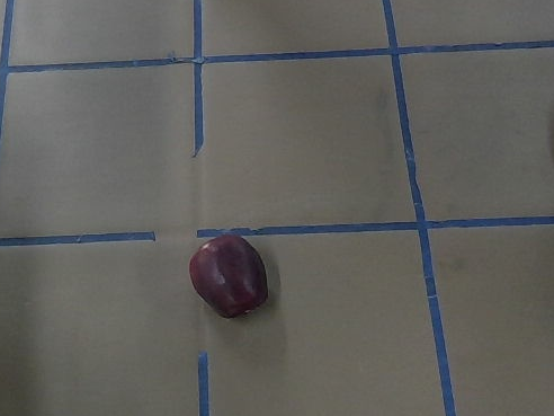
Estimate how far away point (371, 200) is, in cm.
89.3
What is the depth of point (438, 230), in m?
0.870
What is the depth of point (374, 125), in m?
0.933
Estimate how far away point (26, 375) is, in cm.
83.0
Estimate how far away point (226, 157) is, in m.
0.919
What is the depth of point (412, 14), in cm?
99.4
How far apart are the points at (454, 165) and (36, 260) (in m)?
0.488
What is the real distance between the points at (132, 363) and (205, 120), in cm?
31.1
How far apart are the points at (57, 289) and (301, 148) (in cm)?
32.5
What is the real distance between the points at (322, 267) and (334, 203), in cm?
8.2
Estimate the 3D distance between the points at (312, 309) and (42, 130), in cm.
38.9
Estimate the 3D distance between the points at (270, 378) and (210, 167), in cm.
25.7
